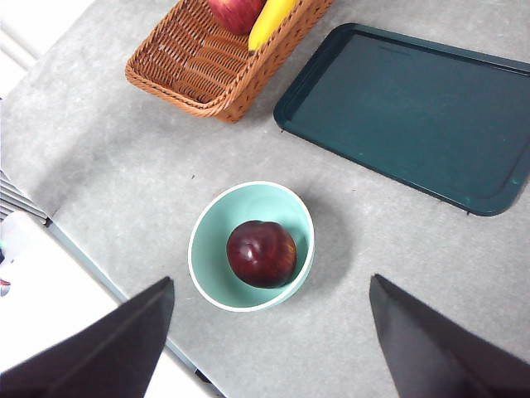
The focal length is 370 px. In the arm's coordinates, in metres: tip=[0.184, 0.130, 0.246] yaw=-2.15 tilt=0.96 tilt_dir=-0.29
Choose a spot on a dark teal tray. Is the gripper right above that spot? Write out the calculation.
Dark teal tray: pixel (433, 115)
Where the gripper would land: (373, 366)
Gap right in the image ≈ 0.090 m
Gap up in the image ≈ 0.228 m
Image right, in the arm's axes = (cos(yaw), sin(yaw)) = (cos(-2.15), sin(-2.15)) = (-0.547, -0.837)
Image up, in the arm's axes = (-sin(yaw), cos(yaw)) = (0.837, -0.547)
Move = gap right · image right + gap up · image up = 0.090 · (-0.547, -0.837) + 0.228 · (0.837, -0.547) = (0.142, -0.200) m
Target = tip + move = (0.184, 0.130) + (0.142, -0.200) = (0.326, -0.070) m
Distance to move = √(0.142² + (-0.200)²) = 0.245 m
Lined up (within 0.02 m)? 0.245 ≥ 0.02, so no
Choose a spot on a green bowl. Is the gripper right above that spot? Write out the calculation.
Green bowl: pixel (262, 201)
Where the gripper would land: (373, 366)
Gap right in the image ≈ -0.085 m
Gap up in the image ≈ 0.151 m
Image right, in the arm's axes = (cos(yaw), sin(yaw)) = (cos(-2.15), sin(-2.15)) = (-0.547, -0.837)
Image up, in the arm's axes = (-sin(yaw), cos(yaw)) = (0.837, -0.547)
Move = gap right · image right + gap up · image up = -0.085 · (-0.547, -0.837) + 0.151 · (0.837, -0.547) = (0.173, -0.011) m
Target = tip + move = (0.184, 0.130) + (0.173, -0.011) = (0.357, 0.119) m
Distance to move = √(0.173² + (-0.011)²) = 0.173 m
Lined up (within 0.02 m)? 0.173 ≥ 0.02, so no
